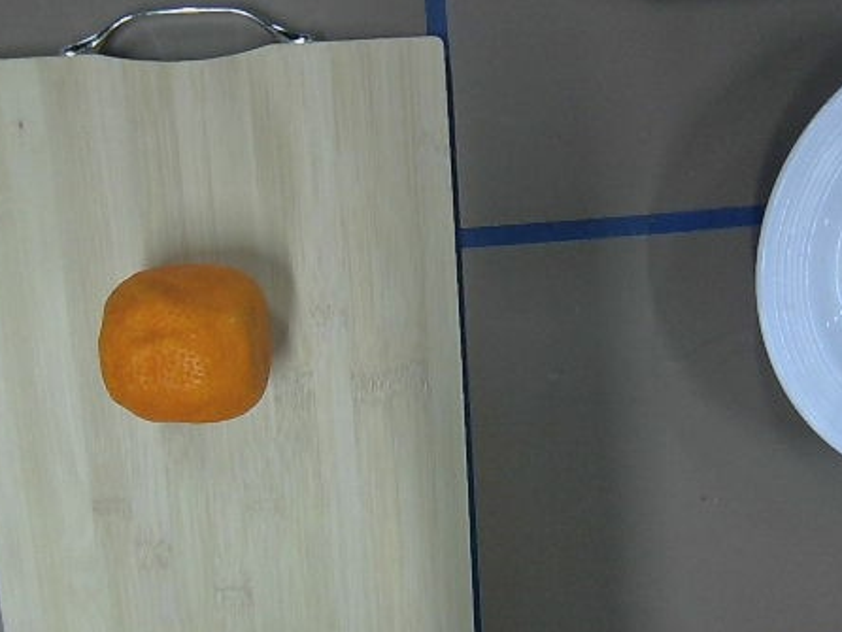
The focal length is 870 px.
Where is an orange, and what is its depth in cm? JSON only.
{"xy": [184, 342], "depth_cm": 36.1}
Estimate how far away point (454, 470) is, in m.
0.44
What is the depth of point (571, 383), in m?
0.45
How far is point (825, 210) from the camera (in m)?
0.42
